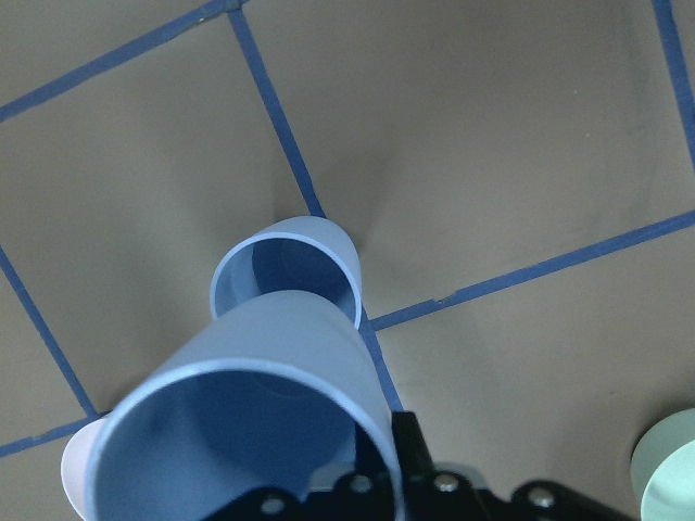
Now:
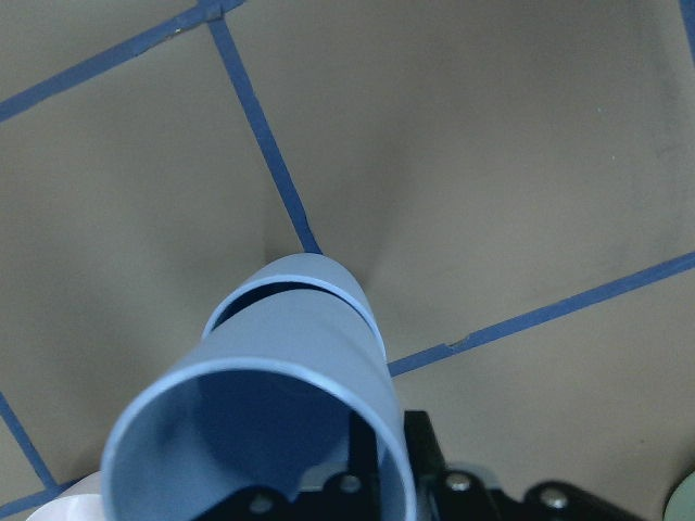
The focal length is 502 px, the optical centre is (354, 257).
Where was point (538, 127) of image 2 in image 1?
[519, 106]
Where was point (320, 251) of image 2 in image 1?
[323, 213]
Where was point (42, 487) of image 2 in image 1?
[84, 415]
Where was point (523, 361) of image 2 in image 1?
[504, 318]
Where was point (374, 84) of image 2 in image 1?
[372, 66]
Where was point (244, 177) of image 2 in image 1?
[259, 148]
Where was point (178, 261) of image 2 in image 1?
[201, 221]
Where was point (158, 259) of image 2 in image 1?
[184, 219]
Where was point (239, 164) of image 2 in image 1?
[254, 136]
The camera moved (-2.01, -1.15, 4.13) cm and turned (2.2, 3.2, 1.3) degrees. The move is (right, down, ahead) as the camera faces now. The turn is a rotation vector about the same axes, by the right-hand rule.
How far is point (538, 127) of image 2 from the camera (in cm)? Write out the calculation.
Same point in image 1: (519, 106)
Lens distortion: small
With the camera's turn undone = (519, 106) rotated by (-2.2, -3.2, -1.3) degrees = (484, 126)
Shift in x = 484 - 538 = -54 px
Pixels from centre = 484 - 354 = 130 px
Depth = (focal length · move right - pixels from centre · move ahead) / shift = (502 · (-2.01) - 130 · 4.13) / (-54) = (-1009.02 - 536.9) / (-54) = -1545.92 / (-54) = 28.6 cm
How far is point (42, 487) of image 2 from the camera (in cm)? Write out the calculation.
Same point in image 1: (84, 415)
Lens distortion: small
With the camera's turn undone = (84, 415) rotated by (-2.2, -3.2, -1.3) degrees = (47, 449)
Shift in y = 449 - 487 = -38 px
Pixels from centre = 449 - 257 = 192 px
Depth = (focal length · move down - pixels from centre · move ahead) / shift = (502 · (-1.15) - 192 · 4.13) / (-38) = (-577.3 - 792.96) / (-38) = -1370.26 / (-38) = 36.1 cm
